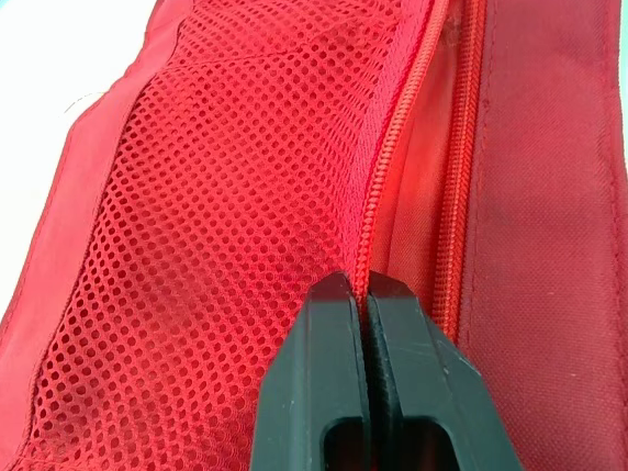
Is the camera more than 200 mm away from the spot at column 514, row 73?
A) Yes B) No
B
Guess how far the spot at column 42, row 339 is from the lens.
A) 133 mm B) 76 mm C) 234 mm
A
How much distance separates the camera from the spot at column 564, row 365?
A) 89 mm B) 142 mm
A
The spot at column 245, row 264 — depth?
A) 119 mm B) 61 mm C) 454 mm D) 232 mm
A
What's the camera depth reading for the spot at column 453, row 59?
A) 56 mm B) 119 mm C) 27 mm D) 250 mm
B
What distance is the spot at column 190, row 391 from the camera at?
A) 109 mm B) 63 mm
A
